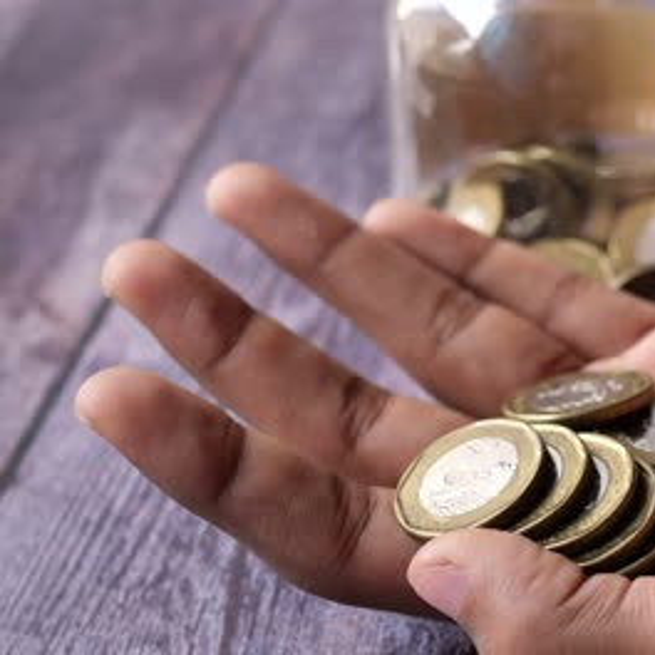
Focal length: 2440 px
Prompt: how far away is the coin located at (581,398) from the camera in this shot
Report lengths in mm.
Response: ~428 millimetres.

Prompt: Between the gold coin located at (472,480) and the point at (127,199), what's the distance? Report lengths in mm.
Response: ~214 millimetres.

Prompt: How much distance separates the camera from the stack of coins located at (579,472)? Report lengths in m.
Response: ~0.381 metres.

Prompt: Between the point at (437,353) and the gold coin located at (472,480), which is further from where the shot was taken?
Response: The point at (437,353).

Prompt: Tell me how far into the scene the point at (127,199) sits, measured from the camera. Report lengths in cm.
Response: ~57.3 centimetres.

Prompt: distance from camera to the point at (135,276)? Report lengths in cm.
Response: ~41.0 centimetres.

